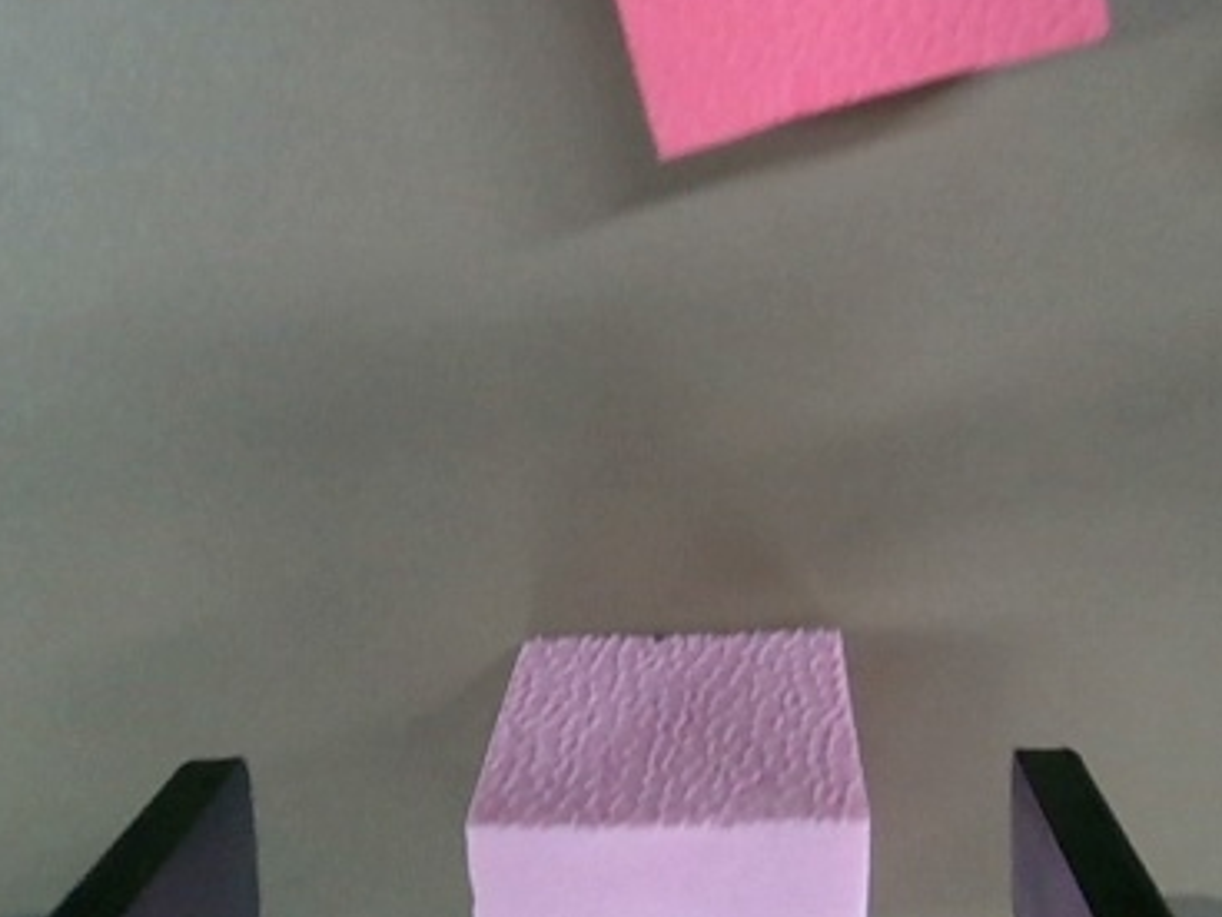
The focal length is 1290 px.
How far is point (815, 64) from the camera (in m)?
0.16
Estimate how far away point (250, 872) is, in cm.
14.8
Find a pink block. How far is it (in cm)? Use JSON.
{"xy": [669, 835], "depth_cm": 18.7}
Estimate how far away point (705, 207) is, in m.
0.23
